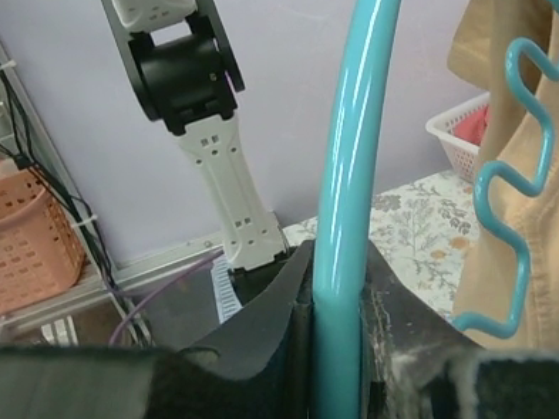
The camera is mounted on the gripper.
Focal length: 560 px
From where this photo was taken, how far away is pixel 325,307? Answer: 103 millimeters
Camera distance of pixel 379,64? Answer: 112 millimeters
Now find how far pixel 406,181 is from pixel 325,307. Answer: 965 millimeters
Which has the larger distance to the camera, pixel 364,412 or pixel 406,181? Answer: pixel 406,181
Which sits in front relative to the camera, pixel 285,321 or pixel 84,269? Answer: pixel 285,321
